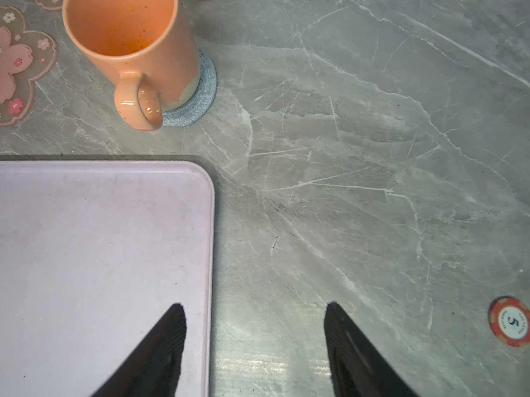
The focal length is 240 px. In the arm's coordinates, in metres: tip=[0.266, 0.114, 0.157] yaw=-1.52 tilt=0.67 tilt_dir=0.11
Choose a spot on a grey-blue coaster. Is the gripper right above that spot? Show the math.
Grey-blue coaster: pixel (186, 114)
Spot straight below the gripper: (259, 266)
Offset right in the image ≈ -0.078 m
Offset up in the image ≈ 0.153 m
Image right, in the arm's axes = (cos(yaw), sin(yaw)) = (cos(-1.52), sin(-1.52)) = (0.051, -0.999)
Image up, in the arm's axes = (-sin(yaw), cos(yaw)) = (0.999, 0.051)
Move = offset right × image right + offset up × image up = -0.078 × (0.051, -0.999) + 0.153 × (0.999, 0.051) = (0.149, 0.086) m
New position = tip + move = (0.266, 0.114) + (0.149, 0.086) = (0.415, 0.200) m
Length of the move = √(0.149² + 0.086²) = 0.172 m
Lined up (within 0.02 m)? 0.172 ≥ 0.02, so no
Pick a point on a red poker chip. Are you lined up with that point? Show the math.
Red poker chip: pixel (512, 320)
Spot straight below the gripper: (259, 266)
Offset right in the image ≈ 0.238 m
Offset up in the image ≈ -0.047 m
Image right, in the arm's axes = (cos(yaw), sin(yaw)) = (cos(-1.52), sin(-1.52)) = (0.051, -0.999)
Image up, in the arm's axes = (-sin(yaw), cos(yaw)) = (0.999, 0.051)
Move = offset right × image right + offset up × image up = 0.238 × (0.051, -0.999) + (-0.047) × (0.999, 0.051) = (-0.035, -0.240) m
New position = tip + move = (0.266, 0.114) + (-0.035, -0.240) = (0.231, -0.126) m
Length of the move = √((-0.035)² + (-0.240)²) = 0.243 m
Lined up (within 0.02 m)? 0.243 ≥ 0.02, so no
